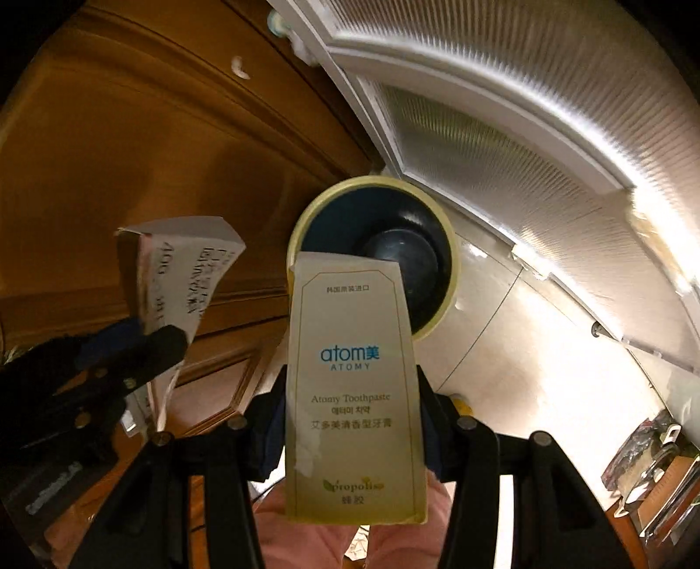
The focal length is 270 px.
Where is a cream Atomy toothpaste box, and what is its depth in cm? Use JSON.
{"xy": [355, 467], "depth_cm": 7.6}
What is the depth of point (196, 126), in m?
0.166
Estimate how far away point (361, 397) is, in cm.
9.0
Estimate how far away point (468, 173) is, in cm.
27.7
